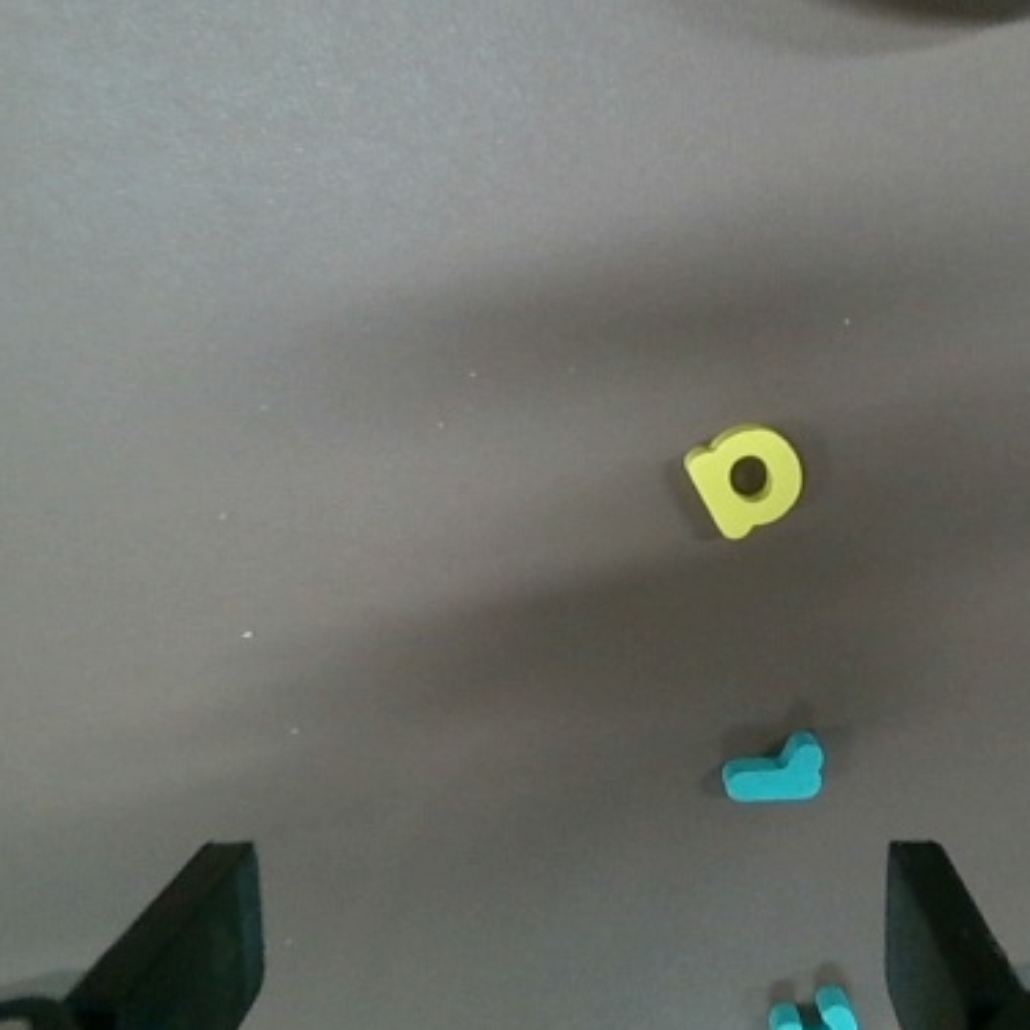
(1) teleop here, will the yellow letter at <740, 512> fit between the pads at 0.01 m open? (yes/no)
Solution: no
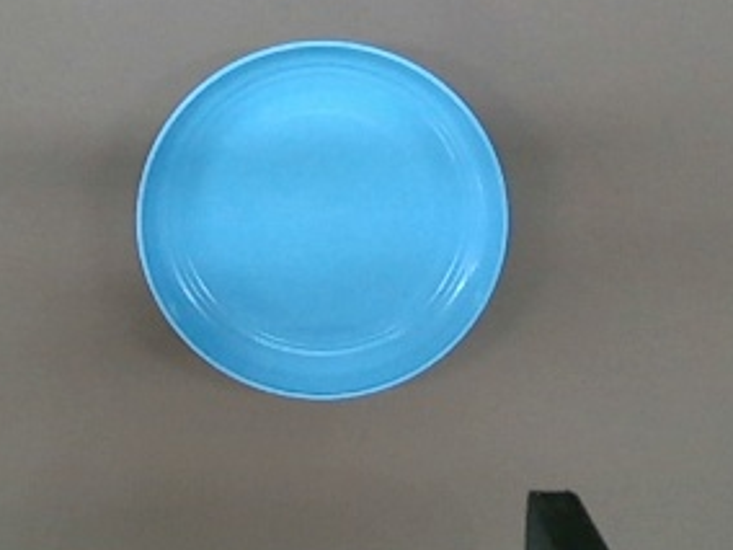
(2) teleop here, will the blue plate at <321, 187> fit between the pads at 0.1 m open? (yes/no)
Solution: no
